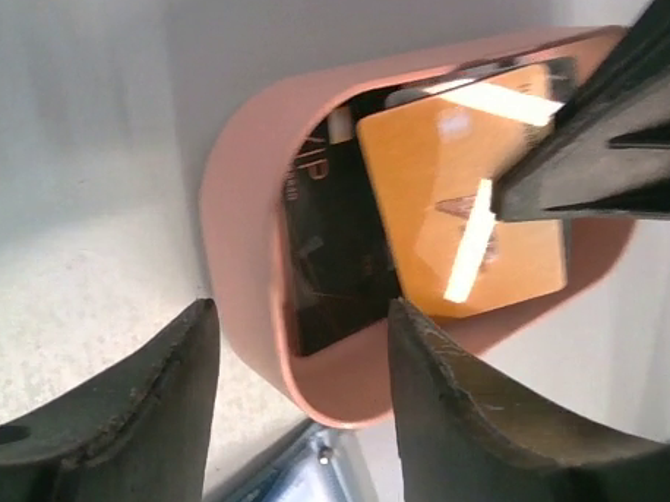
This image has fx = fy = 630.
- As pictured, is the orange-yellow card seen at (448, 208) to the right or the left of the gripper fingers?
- Right.
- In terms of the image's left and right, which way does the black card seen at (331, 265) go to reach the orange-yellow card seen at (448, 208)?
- Right.
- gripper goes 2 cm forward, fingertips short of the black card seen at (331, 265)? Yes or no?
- Yes.
